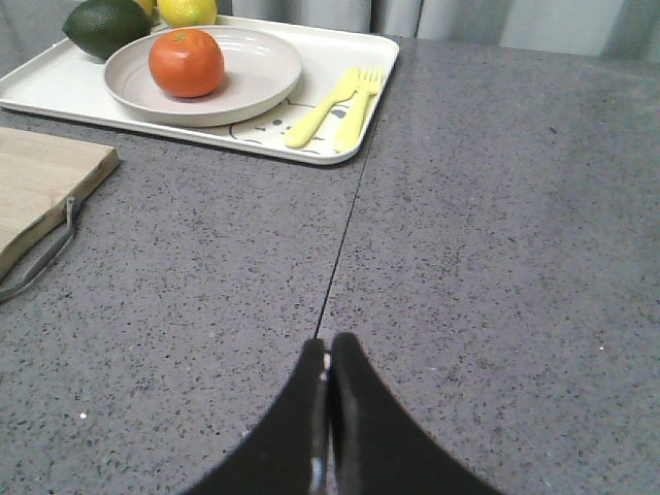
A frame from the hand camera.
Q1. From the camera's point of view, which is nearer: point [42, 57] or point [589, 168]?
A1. Point [589, 168]

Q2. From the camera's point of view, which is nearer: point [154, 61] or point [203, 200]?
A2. Point [203, 200]

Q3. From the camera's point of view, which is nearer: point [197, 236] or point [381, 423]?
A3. Point [381, 423]

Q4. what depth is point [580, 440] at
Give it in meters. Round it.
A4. Approx. 0.27m

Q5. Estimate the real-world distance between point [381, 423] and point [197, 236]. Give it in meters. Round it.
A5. Approx. 0.32m

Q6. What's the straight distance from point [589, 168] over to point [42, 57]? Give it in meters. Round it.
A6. Approx. 0.58m

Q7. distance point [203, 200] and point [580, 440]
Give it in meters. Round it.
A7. Approx. 0.30m

